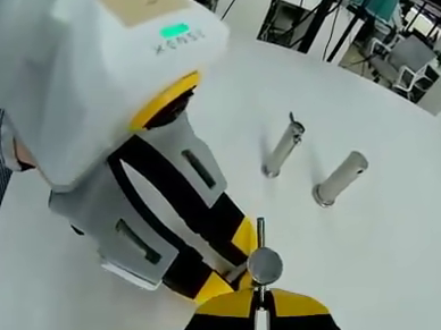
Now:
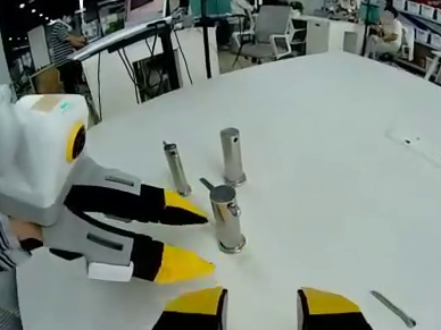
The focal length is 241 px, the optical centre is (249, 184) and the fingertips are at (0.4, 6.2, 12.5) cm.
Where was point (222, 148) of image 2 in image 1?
[339, 165]
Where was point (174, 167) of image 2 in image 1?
[287, 151]
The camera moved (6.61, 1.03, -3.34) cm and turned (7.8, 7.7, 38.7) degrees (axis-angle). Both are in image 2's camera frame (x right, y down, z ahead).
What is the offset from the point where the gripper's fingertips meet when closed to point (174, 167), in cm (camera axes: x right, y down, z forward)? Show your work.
Match in image 1: (287, 151)
Lens distortion: small
Corrected for the turn = (287, 151) rotated by (-7.8, -7.7, -38.7) degrees = (239, 176)
Disparity in x = 239 - 174 = 65 px
Pixels from centre = 239 - 249 = -10 px
Depth = (focal length * move right - pixels from centre * move ahead) / disparity = (241 * 6.61 - (-10) * (-3.34)) / 65 = (1593.01 - 33.4) / 65 = 1559.61 / 65 = 24.0 cm
Right of the camera ≈ -7.7 cm
Down from the camera ≈ -1.8 cm
Offset = (right, down, depth) - fingertips = (-7.7, -1.8, 24.0) - (0.4, 6.2, 12.5) = (-8.1, -8.0, 11.5) cm
Between the fingers? no
